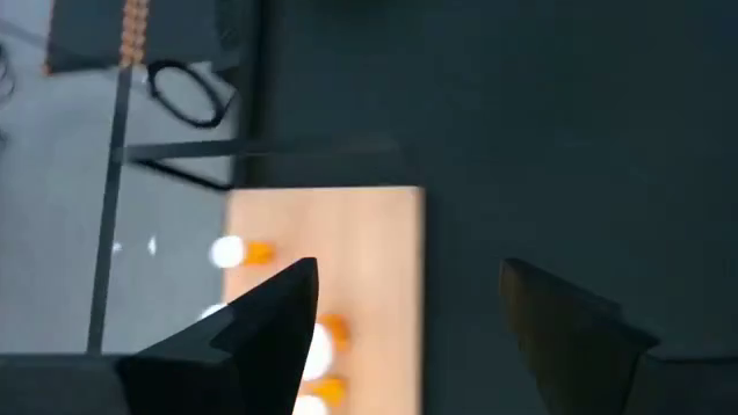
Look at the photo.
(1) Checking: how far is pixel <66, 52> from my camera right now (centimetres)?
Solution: Close to 171.7 cm.
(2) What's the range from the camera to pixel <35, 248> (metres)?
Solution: Its depth is about 1.593 m.
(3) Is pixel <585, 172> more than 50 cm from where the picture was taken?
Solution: Nope.
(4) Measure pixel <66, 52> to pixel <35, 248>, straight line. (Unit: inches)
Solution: The distance is about 35.1 in.
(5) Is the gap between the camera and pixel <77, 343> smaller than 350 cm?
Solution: Yep.
